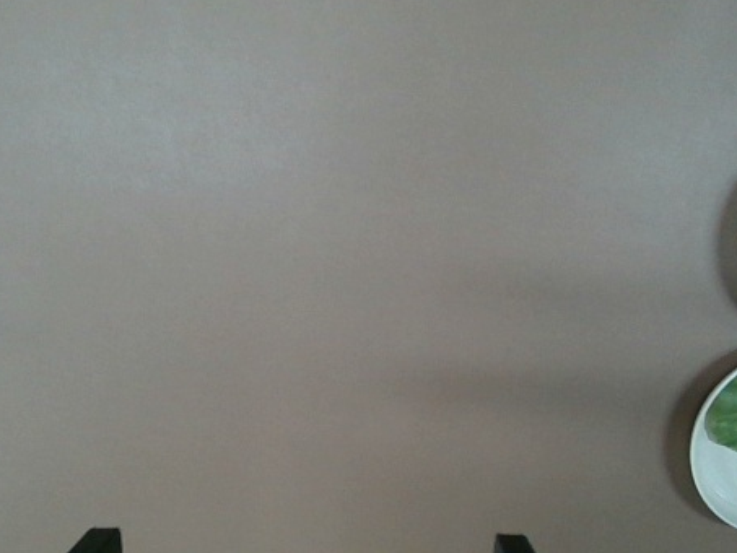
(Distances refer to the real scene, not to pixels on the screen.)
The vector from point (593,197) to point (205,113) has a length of 14.5 inches.
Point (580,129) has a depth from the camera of 23.3 inches.
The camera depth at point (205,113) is 23.3 inches.
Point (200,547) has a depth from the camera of 25.5 inches.
